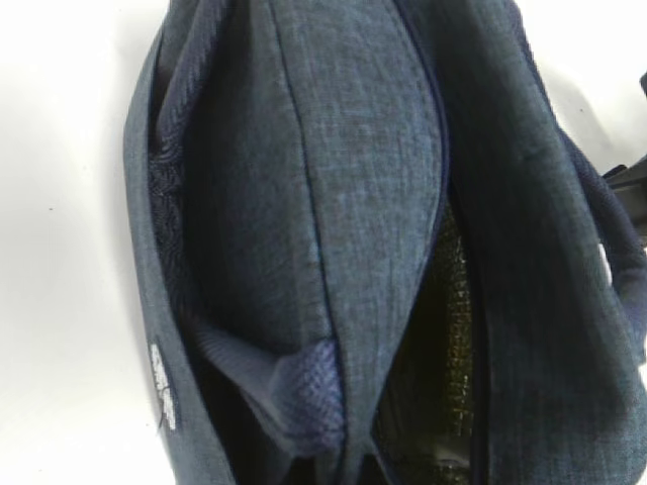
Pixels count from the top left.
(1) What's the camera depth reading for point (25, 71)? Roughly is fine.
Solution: 0.32 m
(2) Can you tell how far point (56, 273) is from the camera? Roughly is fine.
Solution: 0.29 m
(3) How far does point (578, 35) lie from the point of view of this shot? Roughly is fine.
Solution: 0.48 m
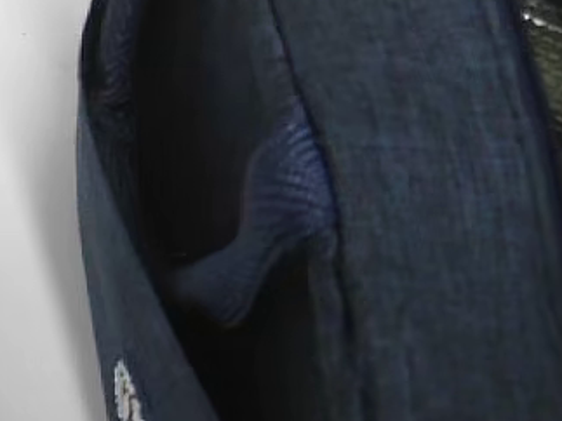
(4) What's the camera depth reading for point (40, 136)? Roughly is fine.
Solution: 0.39 m
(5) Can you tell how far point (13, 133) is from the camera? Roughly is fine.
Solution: 0.39 m
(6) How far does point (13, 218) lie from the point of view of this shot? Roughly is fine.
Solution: 0.36 m
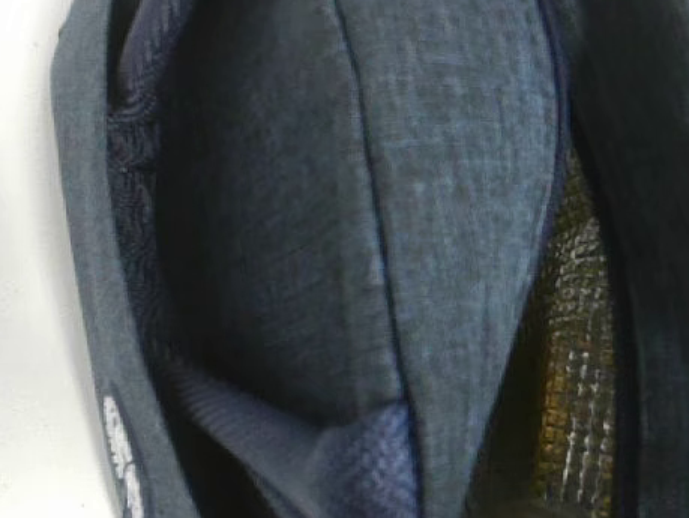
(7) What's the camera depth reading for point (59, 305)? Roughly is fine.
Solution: 0.30 m
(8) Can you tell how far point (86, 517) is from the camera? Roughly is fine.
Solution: 0.28 m
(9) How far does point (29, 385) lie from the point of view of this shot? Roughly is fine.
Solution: 0.29 m
